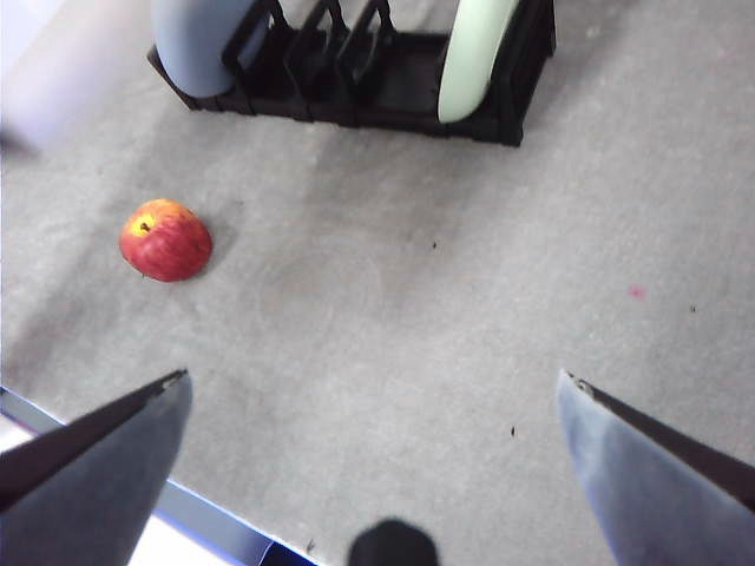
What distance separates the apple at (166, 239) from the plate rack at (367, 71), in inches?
about 10.0 in

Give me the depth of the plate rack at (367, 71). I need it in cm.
about 53.4 cm

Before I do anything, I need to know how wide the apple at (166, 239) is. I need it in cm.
about 7.8 cm

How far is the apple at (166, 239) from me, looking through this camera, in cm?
about 46.8 cm

